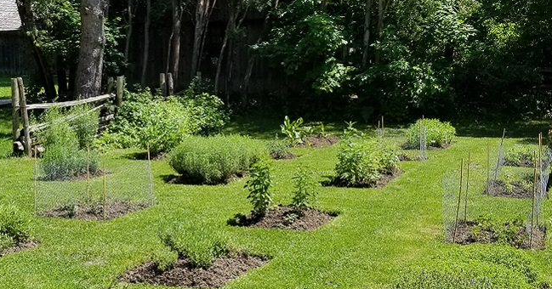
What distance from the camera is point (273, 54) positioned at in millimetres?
18791

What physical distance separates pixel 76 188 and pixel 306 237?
3265mm

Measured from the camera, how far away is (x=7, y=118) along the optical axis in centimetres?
1898

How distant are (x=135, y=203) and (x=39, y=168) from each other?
2.96 meters

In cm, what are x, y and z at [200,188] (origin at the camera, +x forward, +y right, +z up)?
(1113, -108, -63)

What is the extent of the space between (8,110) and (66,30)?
365 cm

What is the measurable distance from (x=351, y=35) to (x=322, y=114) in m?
2.01

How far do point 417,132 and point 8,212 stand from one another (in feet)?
27.9

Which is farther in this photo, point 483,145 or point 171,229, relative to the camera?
point 483,145

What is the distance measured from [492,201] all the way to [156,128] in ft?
23.5

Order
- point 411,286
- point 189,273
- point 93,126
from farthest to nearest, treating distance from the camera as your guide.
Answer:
1. point 93,126
2. point 189,273
3. point 411,286

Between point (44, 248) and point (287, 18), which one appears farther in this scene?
point (287, 18)

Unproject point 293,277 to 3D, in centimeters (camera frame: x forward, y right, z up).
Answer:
(700, 15, -119)

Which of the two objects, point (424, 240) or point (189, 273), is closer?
point (189, 273)

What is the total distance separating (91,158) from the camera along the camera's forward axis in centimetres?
1163

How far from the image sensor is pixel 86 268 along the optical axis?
7.20m

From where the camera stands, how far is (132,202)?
9947mm

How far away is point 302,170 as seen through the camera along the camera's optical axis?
9.28 m

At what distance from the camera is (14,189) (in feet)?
35.5

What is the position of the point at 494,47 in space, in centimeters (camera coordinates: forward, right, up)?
(1930, 516, 230)

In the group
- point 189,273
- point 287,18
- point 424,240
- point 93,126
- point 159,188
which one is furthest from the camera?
point 287,18

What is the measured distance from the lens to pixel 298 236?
835 centimetres

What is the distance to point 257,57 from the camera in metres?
20.4
